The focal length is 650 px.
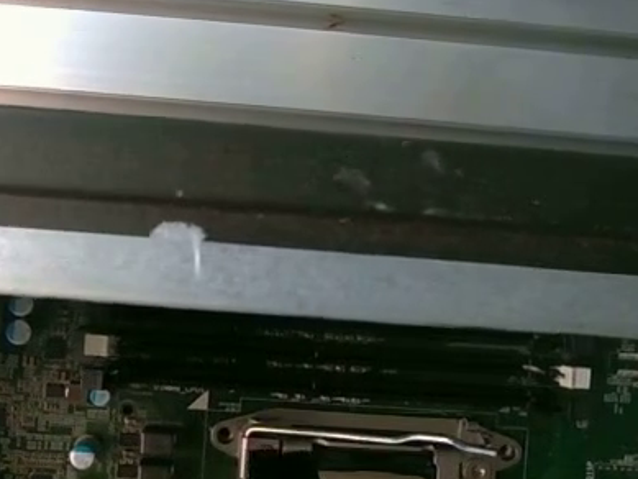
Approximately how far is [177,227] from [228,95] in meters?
0.184

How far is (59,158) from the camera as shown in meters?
0.061

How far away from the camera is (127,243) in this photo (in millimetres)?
63

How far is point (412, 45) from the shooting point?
249 mm

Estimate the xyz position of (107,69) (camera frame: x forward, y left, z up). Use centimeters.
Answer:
(23.1, 7.8, 6.3)

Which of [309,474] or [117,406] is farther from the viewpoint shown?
[117,406]

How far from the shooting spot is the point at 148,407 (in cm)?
20.7

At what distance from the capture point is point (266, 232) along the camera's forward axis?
0.212 feet

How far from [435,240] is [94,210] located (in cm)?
3.4

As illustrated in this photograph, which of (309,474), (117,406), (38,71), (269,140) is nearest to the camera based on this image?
(269,140)

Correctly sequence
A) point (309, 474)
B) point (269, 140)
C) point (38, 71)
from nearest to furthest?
point (269, 140)
point (309, 474)
point (38, 71)

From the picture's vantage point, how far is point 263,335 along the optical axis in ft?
0.695

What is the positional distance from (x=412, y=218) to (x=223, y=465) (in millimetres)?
168

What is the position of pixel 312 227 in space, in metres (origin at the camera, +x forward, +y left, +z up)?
(0.065, 0.001, 0.001)

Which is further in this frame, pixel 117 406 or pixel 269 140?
pixel 117 406

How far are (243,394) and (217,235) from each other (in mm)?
157

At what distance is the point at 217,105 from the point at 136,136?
182mm

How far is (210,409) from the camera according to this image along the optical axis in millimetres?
210

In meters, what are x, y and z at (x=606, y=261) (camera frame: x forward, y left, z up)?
(0.070, -0.029, -0.002)

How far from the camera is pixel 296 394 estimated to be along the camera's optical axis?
0.214m

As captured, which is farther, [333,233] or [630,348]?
[630,348]

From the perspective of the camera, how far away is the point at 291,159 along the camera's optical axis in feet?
0.209
